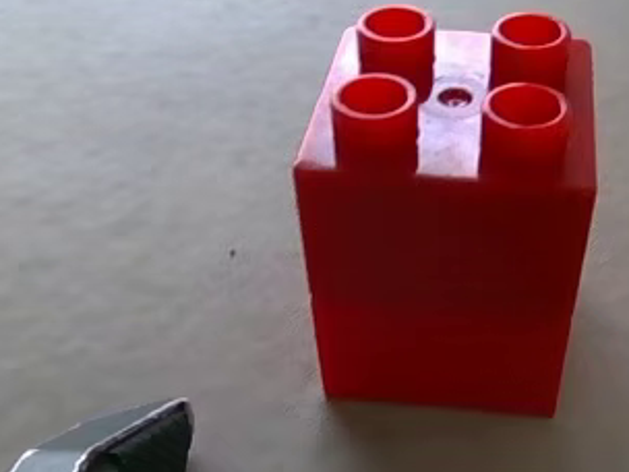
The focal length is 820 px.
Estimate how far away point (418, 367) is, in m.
0.105
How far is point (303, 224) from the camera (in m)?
0.091
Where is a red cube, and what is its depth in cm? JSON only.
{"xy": [452, 212], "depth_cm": 8.8}
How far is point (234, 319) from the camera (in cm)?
12.0
